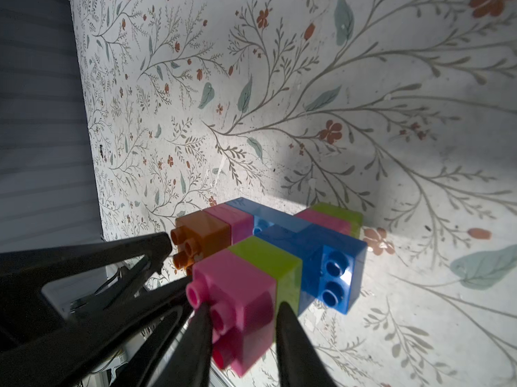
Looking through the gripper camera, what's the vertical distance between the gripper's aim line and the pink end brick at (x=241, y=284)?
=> up 1.5 cm
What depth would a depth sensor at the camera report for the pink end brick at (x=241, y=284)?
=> ~8.9 cm
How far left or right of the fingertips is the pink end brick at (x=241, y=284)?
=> left 0.3 cm
